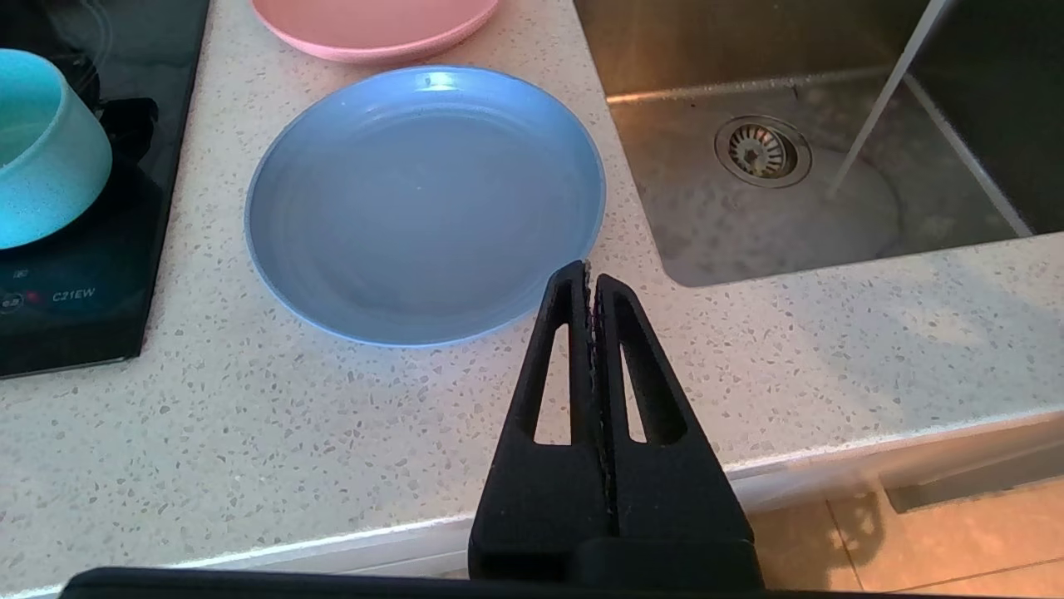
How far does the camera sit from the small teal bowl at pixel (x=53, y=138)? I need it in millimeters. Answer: roughly 268 mm
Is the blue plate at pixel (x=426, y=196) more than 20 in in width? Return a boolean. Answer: false
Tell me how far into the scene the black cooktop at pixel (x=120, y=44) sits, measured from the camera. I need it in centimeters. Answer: roughly 37.8 cm
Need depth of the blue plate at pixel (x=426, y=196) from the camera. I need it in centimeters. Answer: roughly 32.3 cm
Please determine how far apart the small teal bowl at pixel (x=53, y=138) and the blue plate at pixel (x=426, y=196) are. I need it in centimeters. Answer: roughly 18.5 cm
